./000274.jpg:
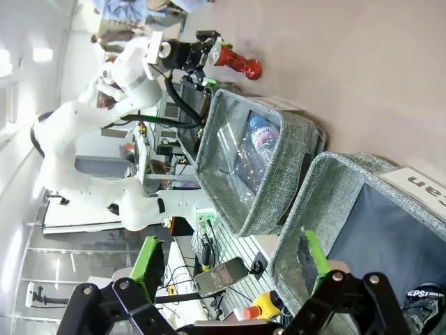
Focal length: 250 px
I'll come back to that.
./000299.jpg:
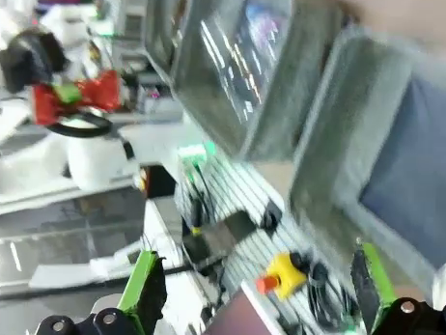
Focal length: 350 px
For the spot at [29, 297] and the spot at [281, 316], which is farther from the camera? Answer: the spot at [281, 316]
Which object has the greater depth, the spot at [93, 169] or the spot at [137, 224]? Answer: the spot at [137, 224]
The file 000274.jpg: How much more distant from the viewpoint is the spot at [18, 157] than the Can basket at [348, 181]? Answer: 2.49 meters
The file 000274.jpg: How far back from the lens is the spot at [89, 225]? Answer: 3.47 meters
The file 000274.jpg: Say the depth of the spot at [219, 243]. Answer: 1.02 meters
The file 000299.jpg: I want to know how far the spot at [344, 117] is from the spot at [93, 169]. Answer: 0.73 meters
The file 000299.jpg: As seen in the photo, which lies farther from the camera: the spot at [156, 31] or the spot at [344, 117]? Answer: the spot at [156, 31]
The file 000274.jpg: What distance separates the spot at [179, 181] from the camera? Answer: 2.79 meters
